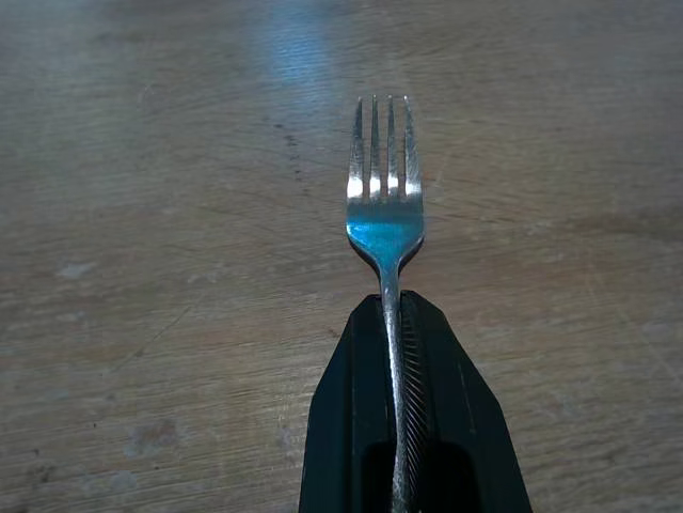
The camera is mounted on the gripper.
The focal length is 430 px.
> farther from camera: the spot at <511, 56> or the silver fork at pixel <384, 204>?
the spot at <511, 56>
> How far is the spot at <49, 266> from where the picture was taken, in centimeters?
12.9 centimeters
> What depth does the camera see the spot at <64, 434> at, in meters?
0.105 meters
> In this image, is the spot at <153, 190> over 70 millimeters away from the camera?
yep
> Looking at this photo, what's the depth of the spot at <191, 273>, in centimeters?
12.6 centimeters
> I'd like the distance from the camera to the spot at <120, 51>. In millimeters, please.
186 millimeters
